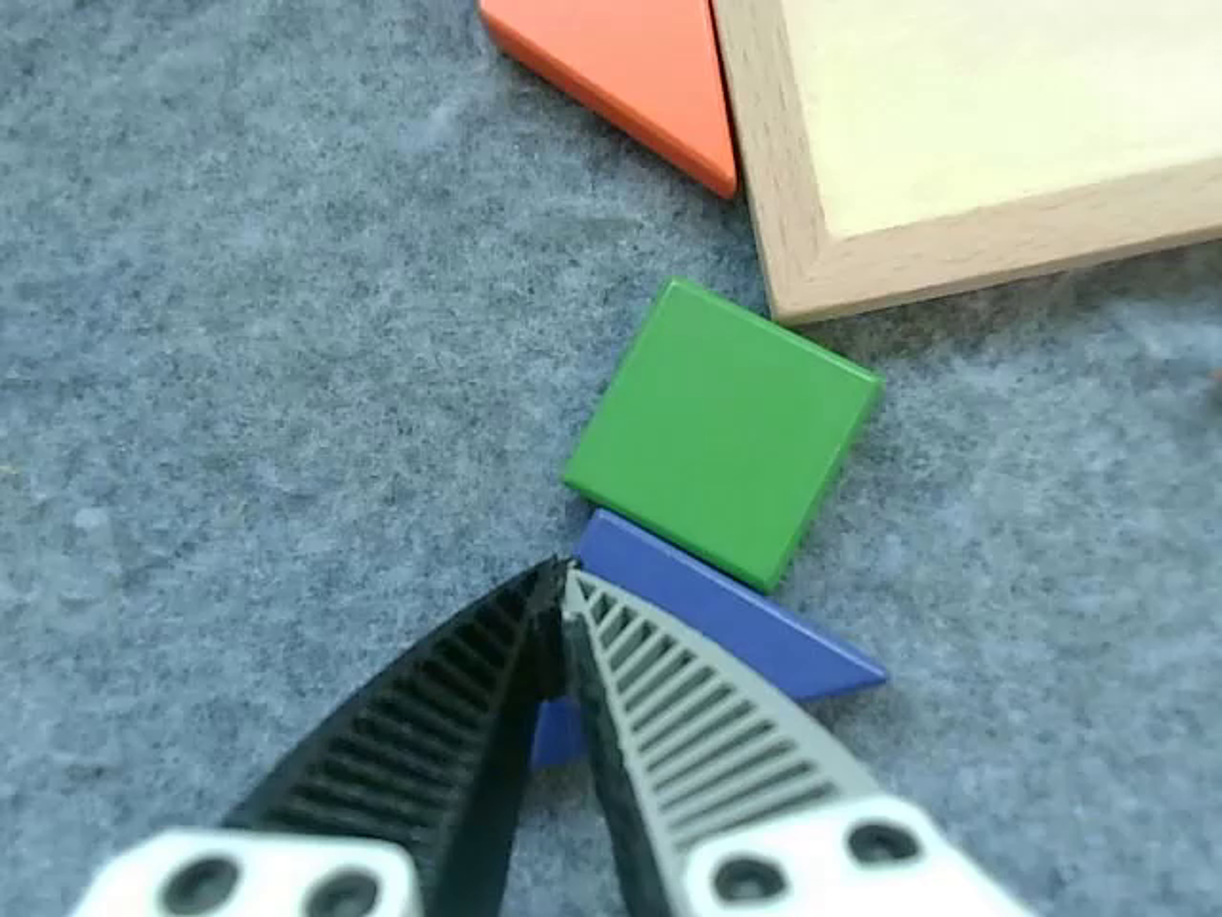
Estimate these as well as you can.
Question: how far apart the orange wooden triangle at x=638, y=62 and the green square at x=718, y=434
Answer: 0.058 meters

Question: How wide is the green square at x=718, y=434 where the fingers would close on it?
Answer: 0.034 meters

